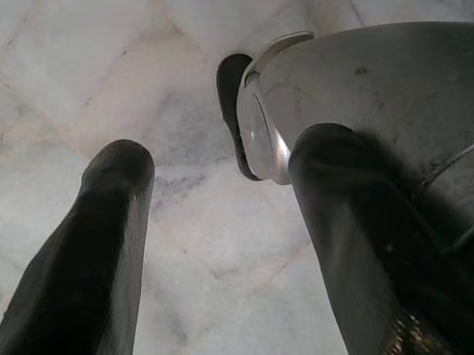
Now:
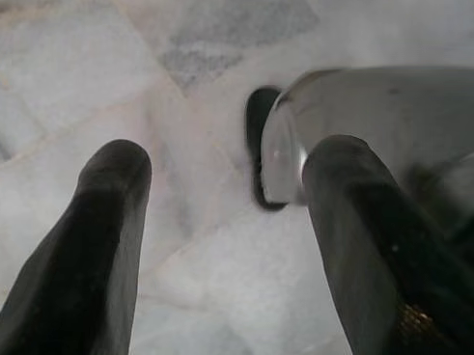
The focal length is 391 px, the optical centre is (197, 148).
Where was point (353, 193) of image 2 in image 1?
on the gripper
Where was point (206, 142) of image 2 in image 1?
[183, 258]
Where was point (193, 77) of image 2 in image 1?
[159, 202]
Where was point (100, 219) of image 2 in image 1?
on the gripper
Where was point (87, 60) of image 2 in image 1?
[51, 200]
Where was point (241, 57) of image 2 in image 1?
[203, 175]
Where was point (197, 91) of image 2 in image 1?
[166, 213]
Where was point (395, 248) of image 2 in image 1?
on the gripper
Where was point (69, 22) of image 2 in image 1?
[24, 166]
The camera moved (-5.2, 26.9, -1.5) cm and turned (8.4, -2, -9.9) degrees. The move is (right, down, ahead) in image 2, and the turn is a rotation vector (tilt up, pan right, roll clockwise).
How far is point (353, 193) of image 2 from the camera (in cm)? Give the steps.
Same point in image 1: it moves with the camera, so can't triangulate
Depth by eye ≈ 7.7 cm
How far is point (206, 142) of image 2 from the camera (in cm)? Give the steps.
Same point in image 1: (183, 258)
Lens distortion: small
With the camera's turn undone = (183, 258) rotated by (-8.4, 2, 9.9) degrees = (171, 319)
Parallax in y = 319 - 142 = 177 px
Pixels from centre = 319 - 148 = 171 px
Depth = (focal length * move down - pixels from centre * move ahead) / parallax = (391 * 26.9 - 171 * (-1.5)) / 177 = (10517.9 - (-256.5)) / 177 = 10774.4 / 177 = 60.9 cm
